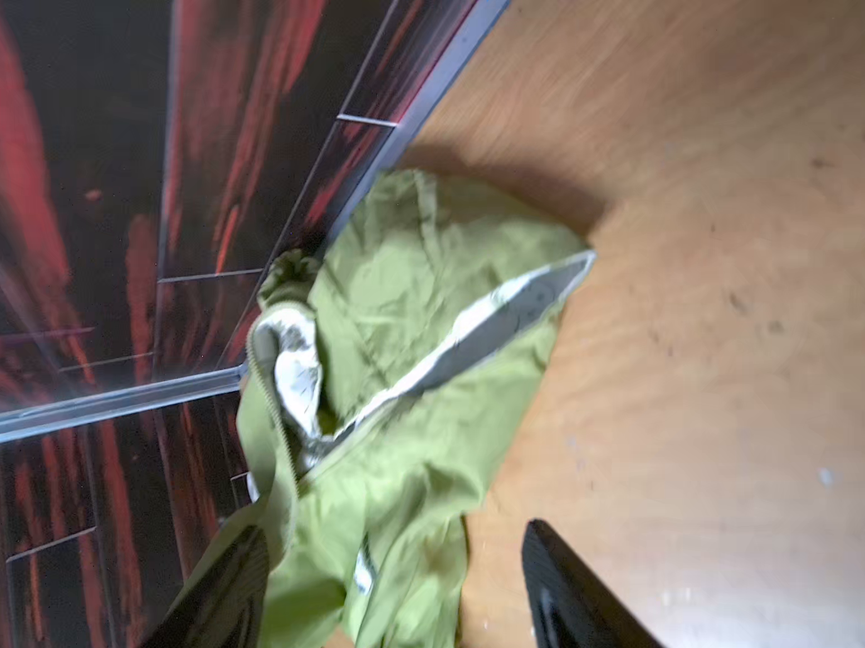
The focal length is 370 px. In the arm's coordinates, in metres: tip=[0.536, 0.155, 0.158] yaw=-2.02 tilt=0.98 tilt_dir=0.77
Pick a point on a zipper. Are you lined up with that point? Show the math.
Zipper: pixel (275, 416)
Going straight down, the gripper lands at: (637, 408)
Gap right in the picture ≈ -0.277 m
Gap up in the picture ≈ -0.075 m
Picture right, in the arm's axes = (cos(yaw), sin(yaw)) = (cos(-2.02), sin(-2.02)) = (-0.434, -0.901)
Picture up, in the arm's axes = (-sin(yaw), cos(yaw)) = (0.901, -0.434)
Move = gap right * picture right + gap up * picture up = -0.277 * (-0.434, -0.901) + (-0.075) * (0.901, -0.434) = (0.053, 0.282) m
Goal = tip + move = (0.536, 0.155) + (0.053, 0.282) = (0.589, 0.437) m
Distance to move = sqrt(0.053^2 + 0.282^2) = 0.287 m
Lined up (within 0.02 m)? 0.287 >= 0.02, so no
